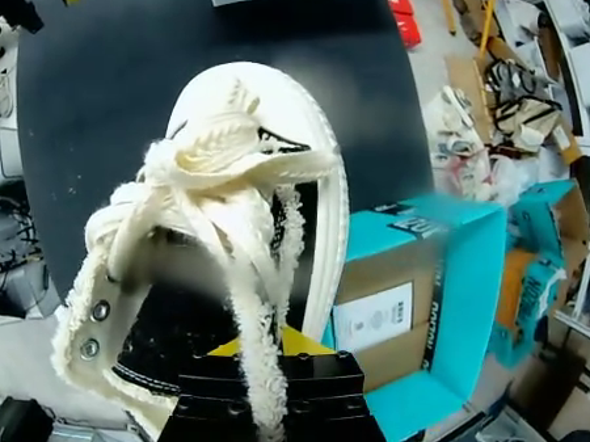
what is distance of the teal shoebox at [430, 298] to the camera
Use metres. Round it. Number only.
0.49
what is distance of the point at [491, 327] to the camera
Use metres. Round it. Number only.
0.35
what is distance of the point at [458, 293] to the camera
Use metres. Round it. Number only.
0.42
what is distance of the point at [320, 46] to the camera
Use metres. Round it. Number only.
0.37
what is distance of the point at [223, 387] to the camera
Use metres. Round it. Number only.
0.07
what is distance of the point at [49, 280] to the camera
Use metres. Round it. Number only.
0.78
